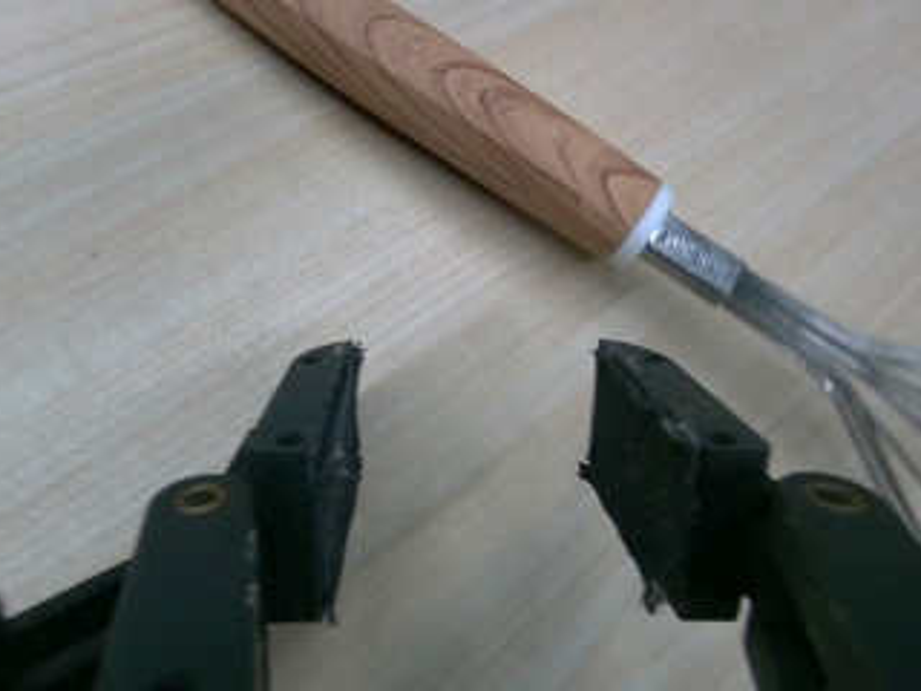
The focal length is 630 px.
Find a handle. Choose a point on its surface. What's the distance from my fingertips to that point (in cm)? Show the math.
Where the fingertips would meet: at (479, 387), depth ≈ 11.4 cm
Handle: at (441, 93), depth ≈ 13.1 cm
Ahead = object depth − fingertip depth = 13.1 − 11.4 = 1.7 cm
Right of the fingertips ≈ -0.6 cm
Down from the fingertips ≈ -6.1 cm
Total distance = √(ahead² + right² + down²) = √(1.7² + (-0.6)² + (-6.1)²) = 6.4 cm
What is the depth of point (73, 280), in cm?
12.0
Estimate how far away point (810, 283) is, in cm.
15.8
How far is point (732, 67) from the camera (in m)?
0.173
